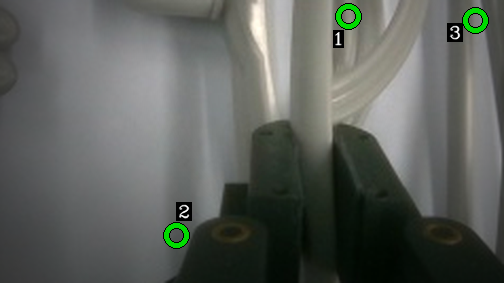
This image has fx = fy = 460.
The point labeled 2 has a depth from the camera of 13.8 centimetres.
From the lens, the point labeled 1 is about 15.6 centimetres away.
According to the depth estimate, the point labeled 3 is 19.5 centimetres from the camera.
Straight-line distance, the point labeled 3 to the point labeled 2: 15.5 centimetres.
